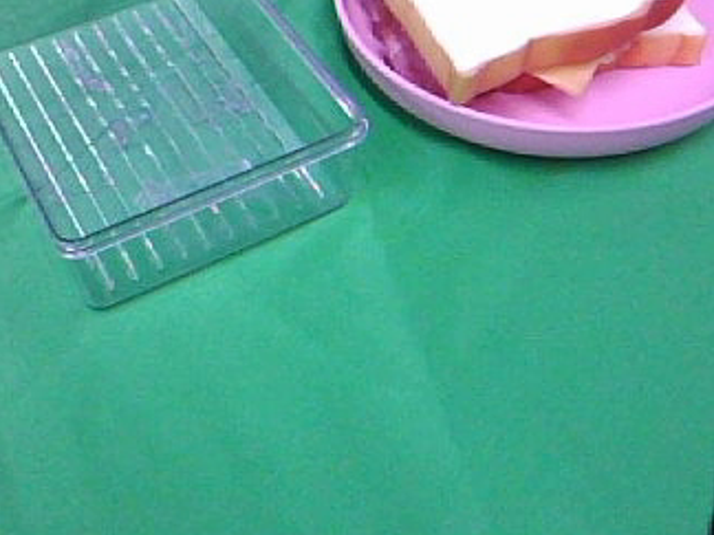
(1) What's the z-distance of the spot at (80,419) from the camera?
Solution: 40.6 centimetres
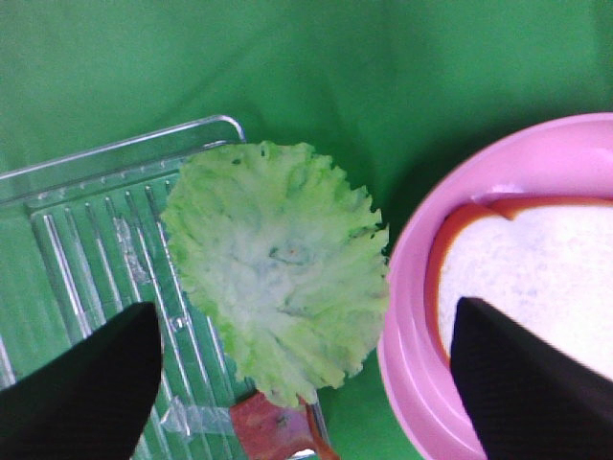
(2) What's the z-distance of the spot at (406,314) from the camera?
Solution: 24.4 centimetres
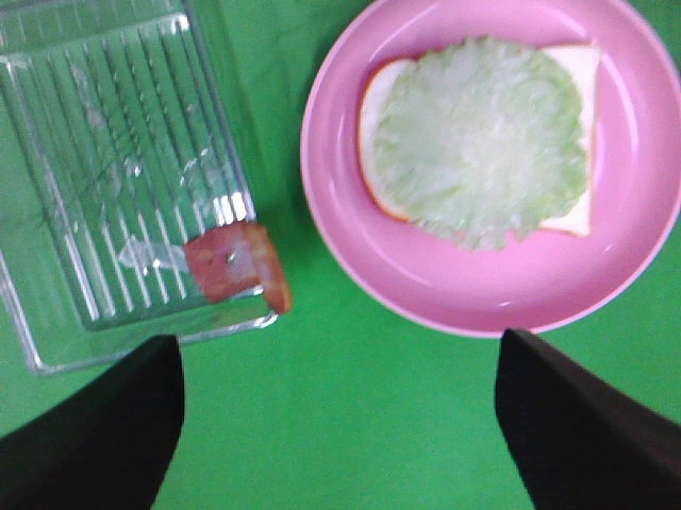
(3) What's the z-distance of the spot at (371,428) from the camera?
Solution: 33.6 centimetres
